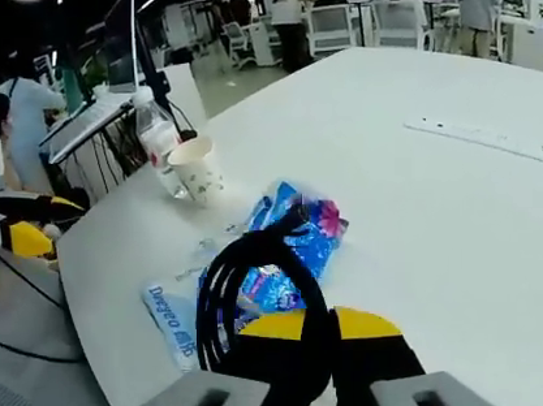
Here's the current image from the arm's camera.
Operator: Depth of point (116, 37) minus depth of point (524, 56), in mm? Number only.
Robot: -1053
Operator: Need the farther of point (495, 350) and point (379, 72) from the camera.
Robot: point (379, 72)
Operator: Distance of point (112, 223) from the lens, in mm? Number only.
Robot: 436
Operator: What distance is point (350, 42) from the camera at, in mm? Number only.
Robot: 2378
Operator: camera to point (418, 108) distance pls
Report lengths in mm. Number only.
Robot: 453
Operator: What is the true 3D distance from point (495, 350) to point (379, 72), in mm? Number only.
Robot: 713
